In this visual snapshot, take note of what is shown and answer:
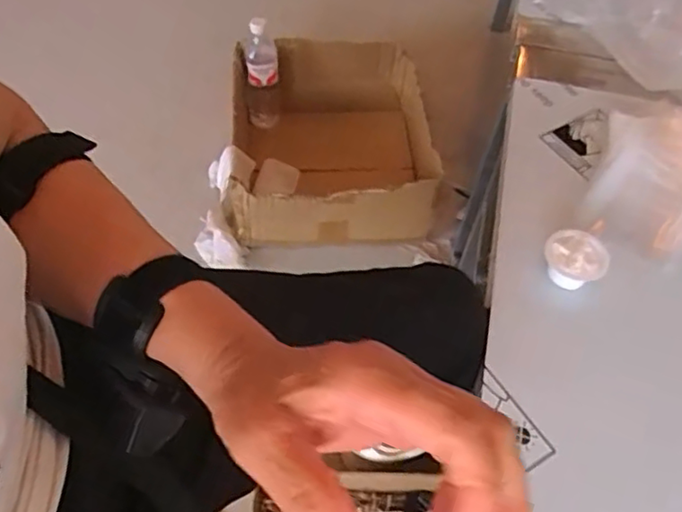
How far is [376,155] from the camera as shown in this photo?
1.25m

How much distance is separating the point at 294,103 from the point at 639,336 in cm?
95.5

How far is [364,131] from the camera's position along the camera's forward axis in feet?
4.23

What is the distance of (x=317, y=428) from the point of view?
0.24 meters

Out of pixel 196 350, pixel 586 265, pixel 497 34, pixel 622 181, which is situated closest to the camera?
pixel 196 350

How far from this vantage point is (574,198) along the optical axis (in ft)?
2.06

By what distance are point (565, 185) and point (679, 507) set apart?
0.32m

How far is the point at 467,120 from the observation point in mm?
1284

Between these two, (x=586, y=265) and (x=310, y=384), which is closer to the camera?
(x=310, y=384)

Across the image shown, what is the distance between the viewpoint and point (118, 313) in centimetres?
31.4

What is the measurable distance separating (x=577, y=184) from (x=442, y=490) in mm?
460

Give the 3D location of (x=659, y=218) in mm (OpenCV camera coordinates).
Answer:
(301, -35, 604)

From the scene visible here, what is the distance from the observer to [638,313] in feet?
1.81

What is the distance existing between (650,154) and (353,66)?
0.79 metres

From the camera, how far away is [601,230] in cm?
59.9

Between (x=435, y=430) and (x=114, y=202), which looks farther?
(x=114, y=202)

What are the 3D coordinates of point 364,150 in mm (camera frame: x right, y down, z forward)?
(47, -211, 1261)

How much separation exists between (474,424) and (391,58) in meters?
1.14

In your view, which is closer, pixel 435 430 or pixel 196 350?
pixel 435 430

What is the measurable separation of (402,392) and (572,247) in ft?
1.26

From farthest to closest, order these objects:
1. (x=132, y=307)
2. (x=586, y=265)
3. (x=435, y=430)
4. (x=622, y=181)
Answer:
(x=622, y=181) > (x=586, y=265) > (x=132, y=307) > (x=435, y=430)

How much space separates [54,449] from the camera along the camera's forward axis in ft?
0.99

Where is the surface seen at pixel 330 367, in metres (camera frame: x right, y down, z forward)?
(-0.004, 0.042, 0.235)
